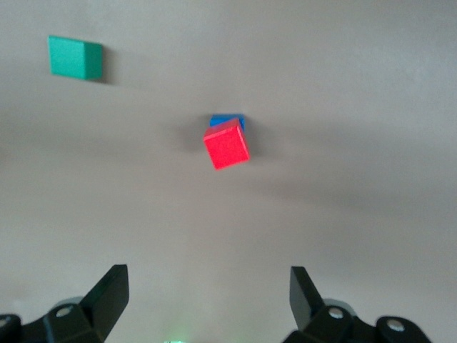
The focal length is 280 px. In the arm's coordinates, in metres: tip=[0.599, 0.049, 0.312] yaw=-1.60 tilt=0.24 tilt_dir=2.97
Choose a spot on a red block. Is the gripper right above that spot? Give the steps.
Red block: at (226, 144)
Spot straight below the gripper: (225, 160)
Error right in the picture ≈ 0.000 m
Error up in the picture ≈ 0.022 m
Picture right, in the arm's axes = (cos(yaw), sin(yaw)) = (cos(-1.60), sin(-1.60)) = (-0.029, -1.000)
Picture up, in the arm's axes = (-sin(yaw), cos(yaw)) = (1.000, -0.029)
Move = error right · picture right + error up · picture up = 0.000 · (-0.029, -1.000) + 0.022 · (1.000, -0.029) = (0.022, -0.001) m
Target = tip + move = (0.599, 0.049) + (0.022, -0.001) = (0.621, 0.048) m
Distance to move = √(0.022² + (-0.001)²) = 0.022 m
Lined up (within 0.02 m)? 0.022 ≥ 0.02, so no
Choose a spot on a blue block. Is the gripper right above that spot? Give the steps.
Blue block: at (218, 120)
Spot straight below the gripper: (225, 160)
Error right in the picture ≈ -0.012 m
Error up in the picture ≈ 0.045 m
Picture right, in the arm's axes = (cos(yaw), sin(yaw)) = (cos(-1.60), sin(-1.60)) = (-0.029, -1.000)
Picture up, in the arm's axes = (-sin(yaw), cos(yaw)) = (1.000, -0.029)
Move = error right · picture right + error up · picture up = -0.012 · (-0.029, -1.000) + 0.045 · (1.000, -0.029) = (0.045, 0.011) m
Target = tip + move = (0.599, 0.049) + (0.045, 0.011) = (0.644, 0.060) m
Distance to move = √(0.045² + 0.011²) = 0.046 m
Lined up (within 0.02 m)? 0.046 ≥ 0.02, so no
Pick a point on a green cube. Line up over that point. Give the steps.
Green cube: at (75, 58)
Spot straight below the gripper: (225, 160)
Error right in the picture ≈ -0.200 m
Error up in the picture ≈ 0.132 m
Picture right, in the arm's axes = (cos(yaw), sin(yaw)) = (cos(-1.60), sin(-1.60)) = (-0.029, -1.000)
Picture up, in the arm's axes = (-sin(yaw), cos(yaw)) = (1.000, -0.029)
Move = error right · picture right + error up · picture up = -0.200 · (-0.029, -1.000) + 0.132 · (1.000, -0.029) = (0.138, 0.196) m
Target = tip + move = (0.599, 0.049) + (0.138, 0.196) = (0.737, 0.245) m
Distance to move = √(0.138² + 0.196²) = 0.240 m
Lined up to begin with (within 0.02 m)? 0.240 ≥ 0.02, so no
